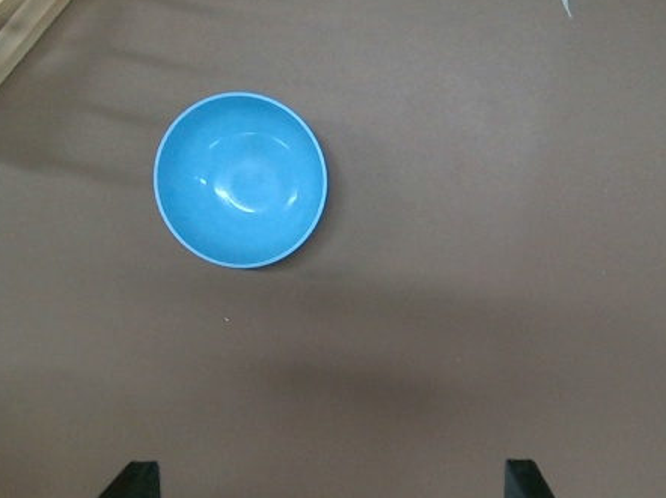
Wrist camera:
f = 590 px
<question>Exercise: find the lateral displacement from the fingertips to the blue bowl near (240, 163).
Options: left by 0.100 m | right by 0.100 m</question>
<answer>left by 0.100 m</answer>
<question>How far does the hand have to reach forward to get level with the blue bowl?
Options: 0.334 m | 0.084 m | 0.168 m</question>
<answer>0.334 m</answer>
